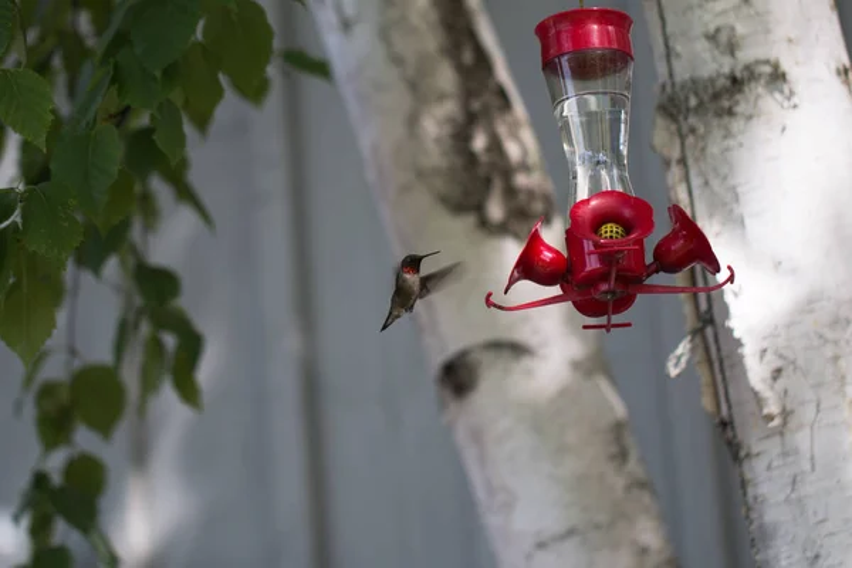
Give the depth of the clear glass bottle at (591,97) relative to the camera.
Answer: 117.4 cm
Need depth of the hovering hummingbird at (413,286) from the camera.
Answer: 117.2 cm
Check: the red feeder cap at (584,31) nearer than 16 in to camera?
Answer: no
